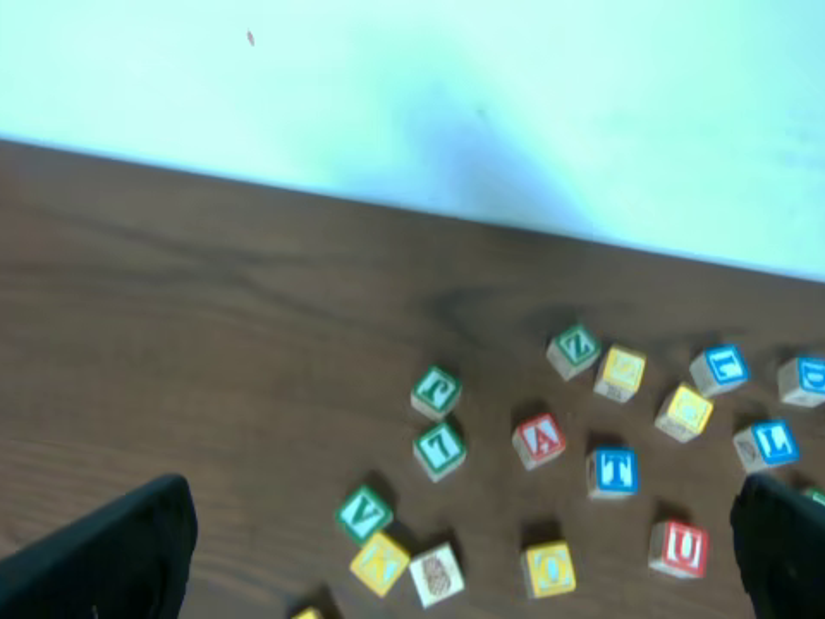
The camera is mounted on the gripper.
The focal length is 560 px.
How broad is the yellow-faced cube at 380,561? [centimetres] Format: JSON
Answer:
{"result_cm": 3.1}
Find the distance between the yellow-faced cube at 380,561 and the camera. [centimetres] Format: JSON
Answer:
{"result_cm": 37.9}
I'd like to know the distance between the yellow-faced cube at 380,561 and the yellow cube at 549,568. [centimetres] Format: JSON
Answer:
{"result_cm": 11.6}
